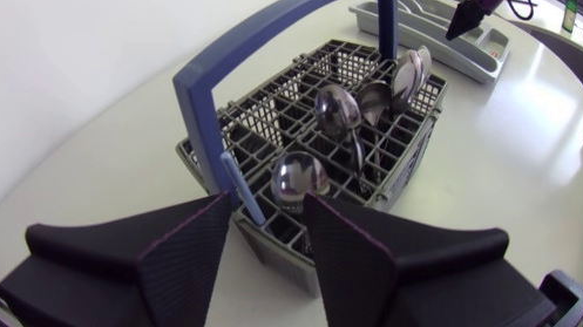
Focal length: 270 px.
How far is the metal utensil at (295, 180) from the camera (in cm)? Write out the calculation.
True span ≈ 3.5 cm
Endpoints: (273, 198), (320, 162)
Span in the image = sqrt((320 - 273)^2 + (198 - 162)^2) = 59 px
Distance = focal length * true span / span in the image = 270 * 3.5 / 59 = 16.0 cm
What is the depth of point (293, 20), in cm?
12.7
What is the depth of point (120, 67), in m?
0.510
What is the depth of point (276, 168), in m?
0.153
